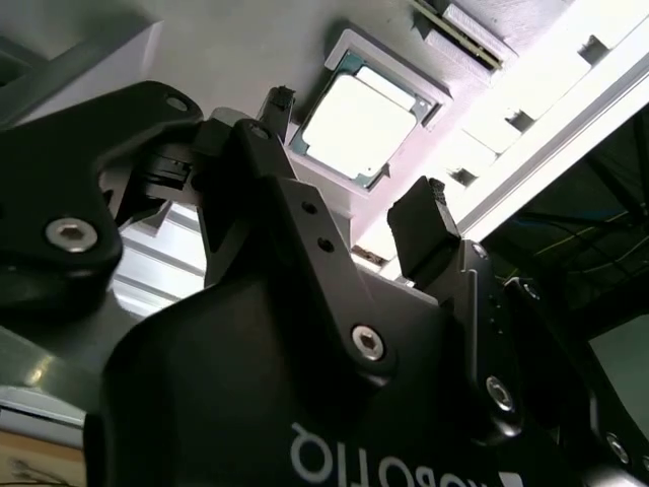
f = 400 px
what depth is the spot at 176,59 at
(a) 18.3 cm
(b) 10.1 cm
(a)
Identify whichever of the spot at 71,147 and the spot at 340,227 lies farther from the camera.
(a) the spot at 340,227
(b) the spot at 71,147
(a)
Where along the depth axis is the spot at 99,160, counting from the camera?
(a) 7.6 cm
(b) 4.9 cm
(a)
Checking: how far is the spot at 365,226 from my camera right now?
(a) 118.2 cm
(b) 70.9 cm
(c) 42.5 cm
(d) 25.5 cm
(d)
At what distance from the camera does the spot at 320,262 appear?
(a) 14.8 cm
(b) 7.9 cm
(b)
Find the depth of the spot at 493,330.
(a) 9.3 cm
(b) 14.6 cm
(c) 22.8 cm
(a)
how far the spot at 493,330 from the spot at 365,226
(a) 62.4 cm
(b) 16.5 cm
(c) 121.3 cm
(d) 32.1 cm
(b)
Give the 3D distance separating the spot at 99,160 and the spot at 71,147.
0.5 cm
